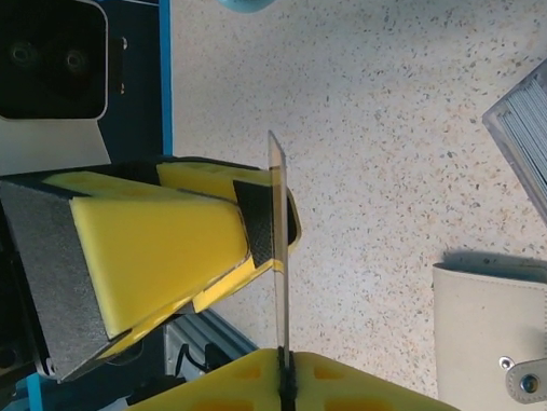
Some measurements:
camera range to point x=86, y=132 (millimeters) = 169
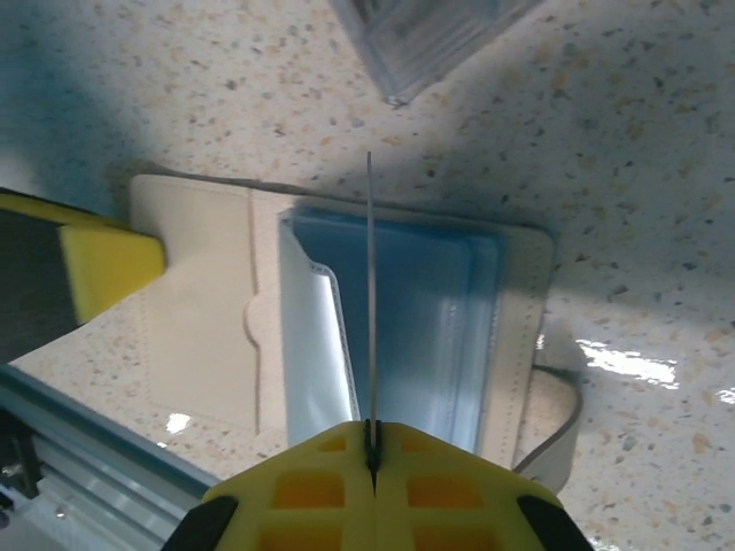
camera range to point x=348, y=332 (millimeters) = 140
